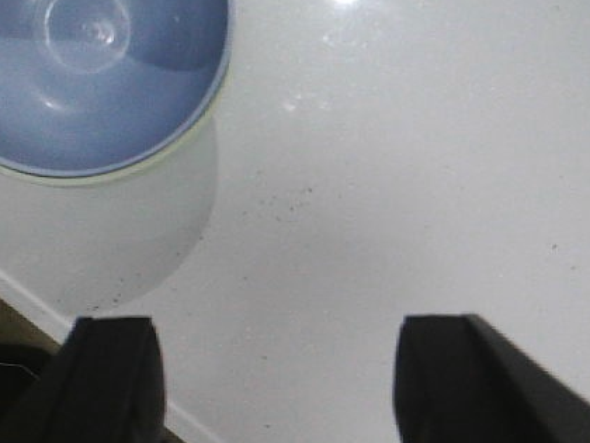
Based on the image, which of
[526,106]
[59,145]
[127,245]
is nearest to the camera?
[59,145]

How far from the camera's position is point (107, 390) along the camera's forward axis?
3.58 inches

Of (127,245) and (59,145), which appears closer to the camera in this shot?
(59,145)

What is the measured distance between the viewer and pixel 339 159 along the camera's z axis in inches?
13.42

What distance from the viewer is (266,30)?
1.163 feet

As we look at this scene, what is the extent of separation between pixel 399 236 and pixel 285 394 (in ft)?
0.30

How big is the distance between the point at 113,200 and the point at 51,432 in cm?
25.4

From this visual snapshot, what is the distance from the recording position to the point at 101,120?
0.32m

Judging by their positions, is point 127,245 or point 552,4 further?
point 552,4

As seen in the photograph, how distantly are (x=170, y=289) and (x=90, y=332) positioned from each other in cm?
22.0

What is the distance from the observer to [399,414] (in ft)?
0.36

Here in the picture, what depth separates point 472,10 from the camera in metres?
0.36

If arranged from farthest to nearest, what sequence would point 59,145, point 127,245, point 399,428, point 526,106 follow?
1. point 526,106
2. point 127,245
3. point 59,145
4. point 399,428

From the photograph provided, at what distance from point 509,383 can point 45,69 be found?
28.5cm

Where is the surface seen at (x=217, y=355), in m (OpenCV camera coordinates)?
(-0.035, 0.060, 0.316)

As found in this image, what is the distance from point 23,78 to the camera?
1.027ft

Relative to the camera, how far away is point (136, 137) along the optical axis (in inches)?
11.99

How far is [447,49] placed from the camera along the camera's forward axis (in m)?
0.36

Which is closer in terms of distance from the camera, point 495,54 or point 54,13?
point 54,13

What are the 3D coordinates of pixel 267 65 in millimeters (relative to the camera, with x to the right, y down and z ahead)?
(-14, -80, 350)

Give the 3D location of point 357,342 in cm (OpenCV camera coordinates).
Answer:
(2.8, 5.5, 32.2)

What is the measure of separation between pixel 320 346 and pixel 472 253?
85 mm

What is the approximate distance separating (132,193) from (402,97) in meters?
0.14
